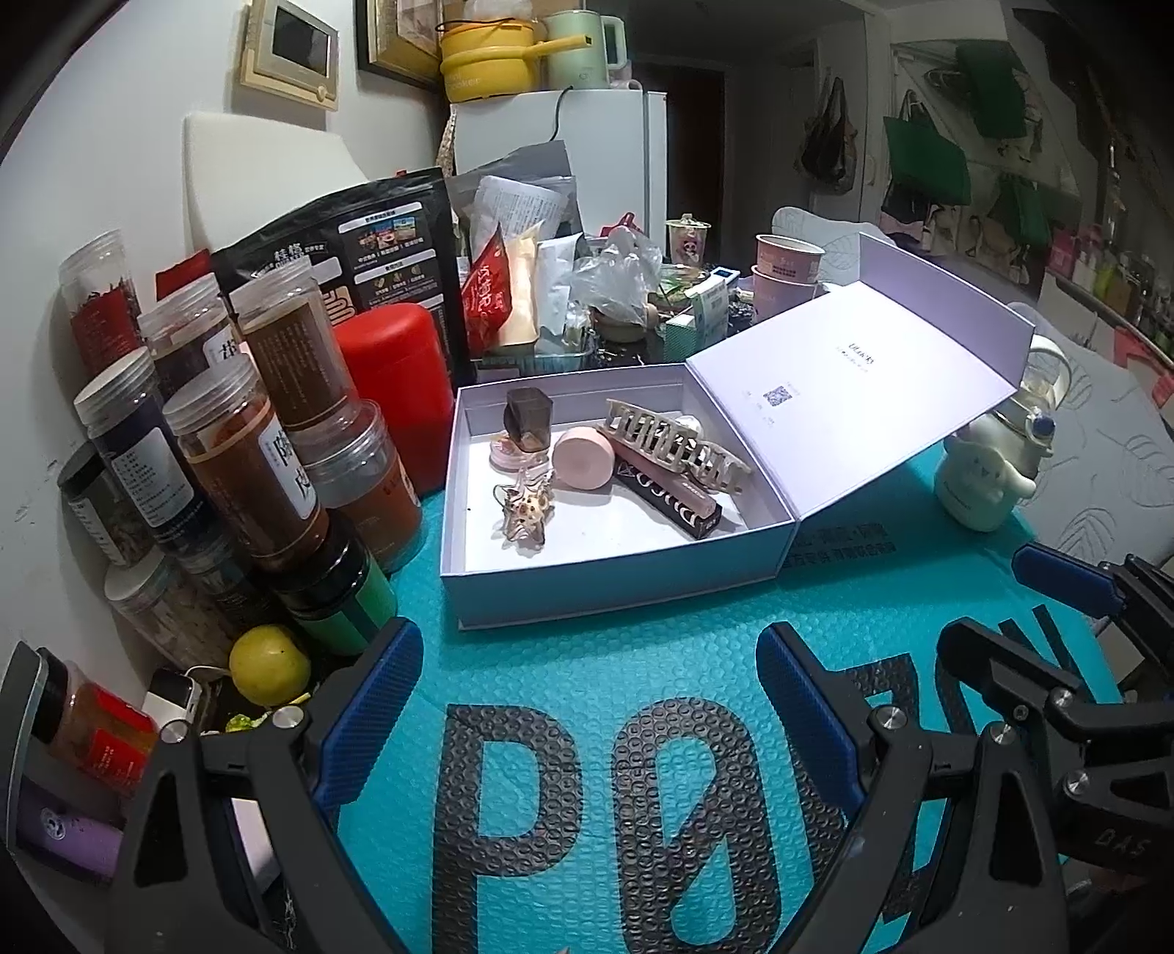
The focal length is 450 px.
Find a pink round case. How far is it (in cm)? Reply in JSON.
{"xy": [582, 459], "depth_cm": 35.4}
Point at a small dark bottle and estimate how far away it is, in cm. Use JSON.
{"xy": [527, 417], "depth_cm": 37.0}
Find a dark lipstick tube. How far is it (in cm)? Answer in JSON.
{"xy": [671, 503], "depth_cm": 33.9}
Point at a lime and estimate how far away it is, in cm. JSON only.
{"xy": [267, 664], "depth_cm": 21.4}
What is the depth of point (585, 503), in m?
0.362
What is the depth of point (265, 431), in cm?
19.0
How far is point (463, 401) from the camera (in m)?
0.409
